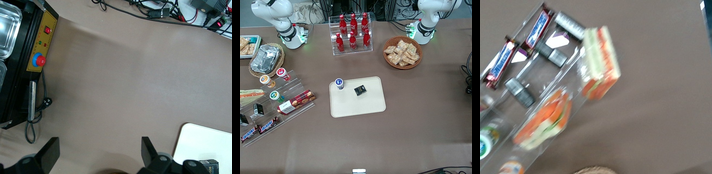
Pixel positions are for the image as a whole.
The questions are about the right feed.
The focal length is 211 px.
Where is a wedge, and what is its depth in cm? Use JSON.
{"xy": [544, 119], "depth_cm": 36.8}
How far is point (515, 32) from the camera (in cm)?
56.7
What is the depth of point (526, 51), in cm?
54.8
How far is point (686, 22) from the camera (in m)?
0.62
